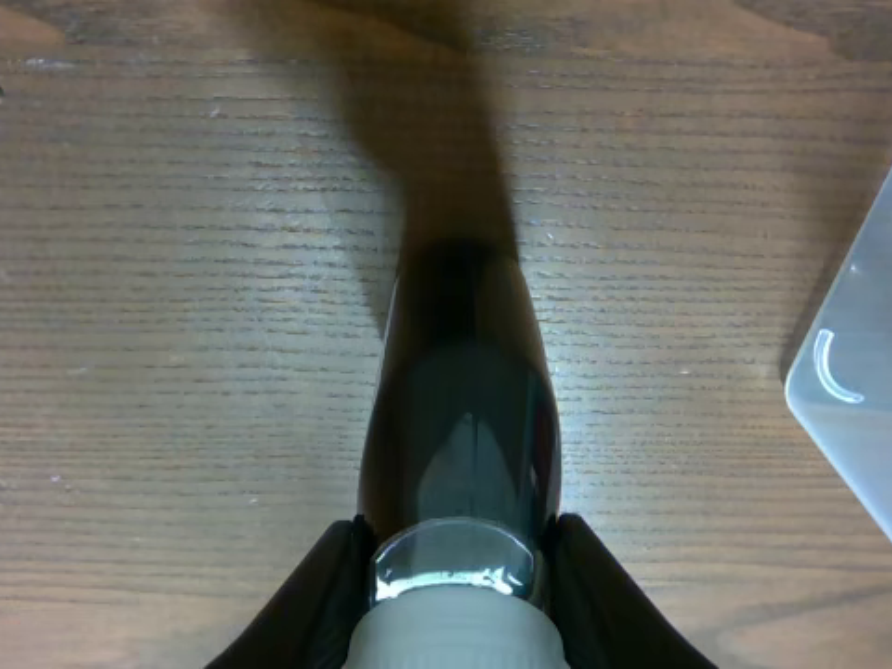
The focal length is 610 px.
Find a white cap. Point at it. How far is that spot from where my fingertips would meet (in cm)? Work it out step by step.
Where the fingertips would meet: at (435, 549), depth ≈ 9.5 cm
White cap: at (450, 625), depth ≈ 7.1 cm
Ahead = object depth − fingertip depth = 7.1 − 9.5 = -2.4 cm
Right of the fingertips ≈ 0.2 cm
Down from the fingertips ≈ 0.0 cm
Distance = √(ahead² + right² + down²) = √((-2.4)² + 0.2² + 0.0²) = 2.4 cm
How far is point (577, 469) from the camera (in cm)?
19.0
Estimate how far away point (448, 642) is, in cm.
7.0
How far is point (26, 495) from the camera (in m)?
0.182
